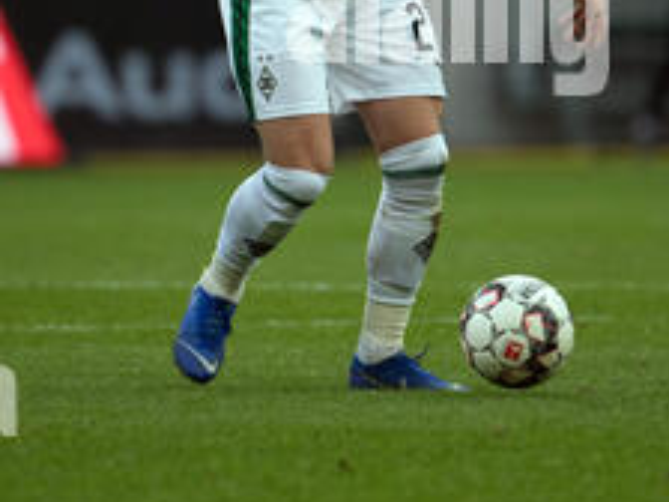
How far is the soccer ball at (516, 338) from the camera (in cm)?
1357.0
